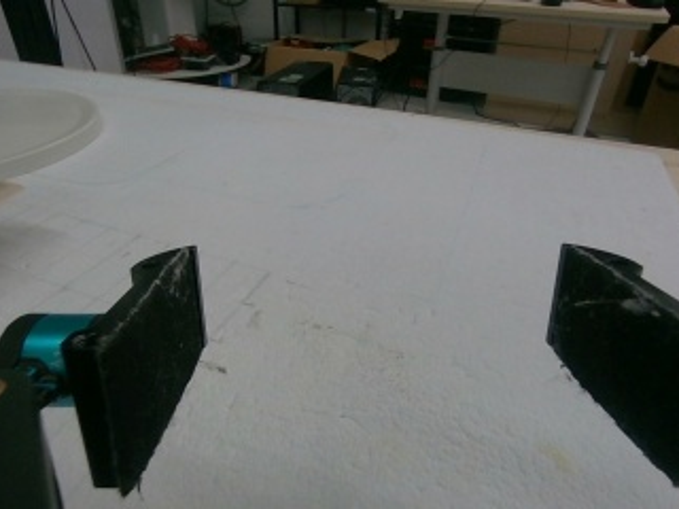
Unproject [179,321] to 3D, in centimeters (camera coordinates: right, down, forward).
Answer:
(-3.2, 1.3, 9.2)

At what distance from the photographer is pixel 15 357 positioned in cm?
6.9

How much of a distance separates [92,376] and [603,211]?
0.287 meters

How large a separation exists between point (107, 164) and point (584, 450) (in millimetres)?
315

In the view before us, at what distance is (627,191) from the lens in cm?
29.7

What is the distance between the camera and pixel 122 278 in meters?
0.207

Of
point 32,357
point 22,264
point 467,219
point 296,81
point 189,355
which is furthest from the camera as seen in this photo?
point 296,81

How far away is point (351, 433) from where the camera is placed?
146 mm

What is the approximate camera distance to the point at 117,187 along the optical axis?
28.4 cm

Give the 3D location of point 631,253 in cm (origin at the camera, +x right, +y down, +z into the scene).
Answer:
(14.9, -0.1, 23.7)

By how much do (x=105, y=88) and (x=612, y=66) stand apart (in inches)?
93.26

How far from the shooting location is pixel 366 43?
2714 mm

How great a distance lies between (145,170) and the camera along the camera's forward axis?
305mm

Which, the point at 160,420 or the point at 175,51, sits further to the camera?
the point at 175,51

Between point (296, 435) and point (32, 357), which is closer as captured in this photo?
point (32, 357)

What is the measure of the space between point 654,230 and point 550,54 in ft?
7.531

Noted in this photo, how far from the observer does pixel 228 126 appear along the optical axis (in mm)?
384

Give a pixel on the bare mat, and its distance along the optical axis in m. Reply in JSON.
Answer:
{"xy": [378, 372], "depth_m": 0.167}
